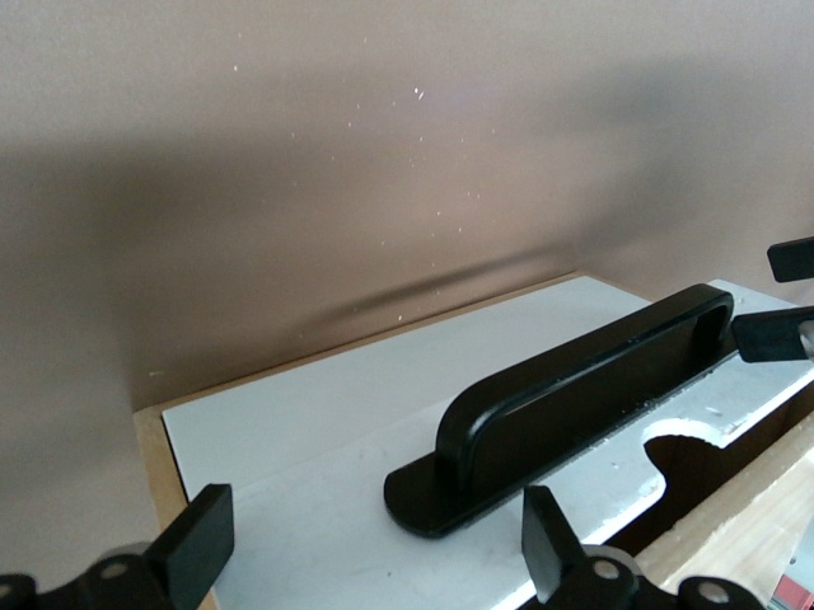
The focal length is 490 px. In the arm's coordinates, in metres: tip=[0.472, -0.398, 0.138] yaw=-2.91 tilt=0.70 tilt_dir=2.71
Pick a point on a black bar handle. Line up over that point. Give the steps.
Black bar handle: at (504, 393)
Where the gripper would land: (247, 323)
Offset right in the image: about 0.053 m
Offset up in the image: about 0.020 m (measured parallel to the ground, though from here the point appears below the landing spot)
Image right, in the arm's axes = (cos(yaw), sin(yaw)) = (cos(-2.91), sin(-2.91)) = (-0.973, -0.230)
Image up, in the arm's axes = (-sin(yaw), cos(yaw)) = (0.230, -0.973)
Move = offset right * image right + offset up * image up = 0.053 * (-0.973, -0.230) + 0.020 * (0.230, -0.973) = (-0.047, -0.032) m
Target = tip + move = (0.472, -0.398) + (-0.047, -0.032) = (0.425, -0.430) m
Length of the move = sqrt((-0.047)^2 + (-0.032)^2) = 0.057 m
Already lined up (within 0.02 m)? 0.057 >= 0.02, so no
